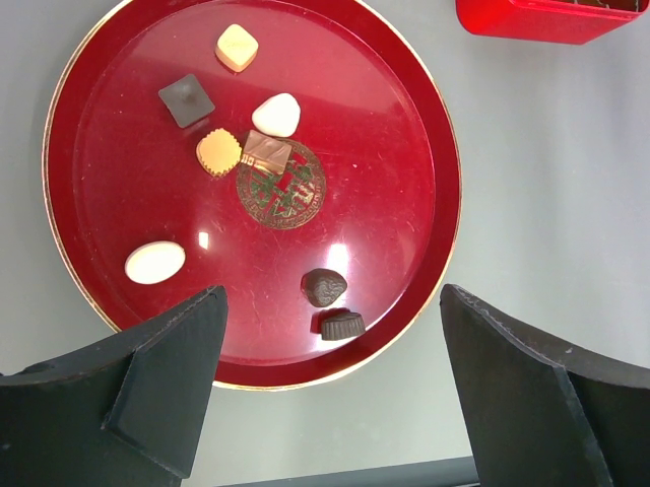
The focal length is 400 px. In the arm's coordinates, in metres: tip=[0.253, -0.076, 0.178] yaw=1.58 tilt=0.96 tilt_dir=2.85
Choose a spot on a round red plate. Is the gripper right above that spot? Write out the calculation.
Round red plate: pixel (371, 210)
Spot straight below the gripper: (252, 276)
Error right in the picture ≈ 0.099 m
Error up in the picture ≈ 0.054 m
Picture right, in the arm's axes = (cos(yaw), sin(yaw)) = (cos(1.58), sin(1.58)) = (-0.009, 1.000)
Picture up, in the arm's axes = (-sin(yaw), cos(yaw)) = (-1.000, -0.009)
Move = error right × picture right + error up × picture up = 0.099 × (-0.009, 1.000) + 0.054 × (-1.000, -0.009) = (-0.055, 0.099) m
Target = tip + move = (0.253, -0.076) + (-0.055, 0.099) = (0.198, 0.023) m
Length of the move = √((-0.055)² + 0.099²) = 0.113 m
Lined up (within 0.02 m)? 0.113 ≥ 0.02, so no
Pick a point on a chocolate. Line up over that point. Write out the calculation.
Chocolate: pixel (265, 152)
Spot straight below the gripper: (252, 276)
Error right in the picture ≈ 0.006 m
Error up in the picture ≈ 0.090 m
Picture right, in the arm's axes = (cos(yaw), sin(yaw)) = (cos(1.58), sin(1.58)) = (-0.009, 1.000)
Picture up, in the arm's axes = (-sin(yaw), cos(yaw)) = (-1.000, -0.009)
Move = error right × picture right + error up × picture up = 0.006 × (-0.009, 1.000) + 0.090 × (-1.000, -0.009) = (-0.090, 0.005) m
Target = tip + move = (0.253, -0.076) + (-0.090, 0.005) = (0.163, -0.071) m
Length of the move = √((-0.090)² + 0.005²) = 0.090 m
Lined up already (within 0.02 m)? 0.090 ≥ 0.02, so no
